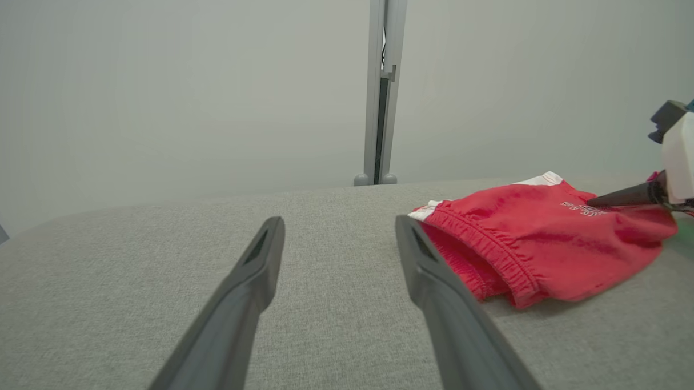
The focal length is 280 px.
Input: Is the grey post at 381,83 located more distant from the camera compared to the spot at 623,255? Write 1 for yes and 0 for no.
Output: 1
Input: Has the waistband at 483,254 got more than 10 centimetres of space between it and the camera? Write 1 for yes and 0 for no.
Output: 1
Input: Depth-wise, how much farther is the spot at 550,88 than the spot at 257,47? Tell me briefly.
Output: The difference in camera distance, the spot at 550,88 minus the spot at 257,47, is 11.4 centimetres.
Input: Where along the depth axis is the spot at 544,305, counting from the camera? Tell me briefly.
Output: The depth of the spot at 544,305 is 21.3 centimetres.
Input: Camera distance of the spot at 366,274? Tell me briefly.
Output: The camera sees the spot at 366,274 at a depth of 24.5 centimetres.
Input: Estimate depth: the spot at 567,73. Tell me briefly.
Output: The depth of the spot at 567,73 is 68.6 centimetres.
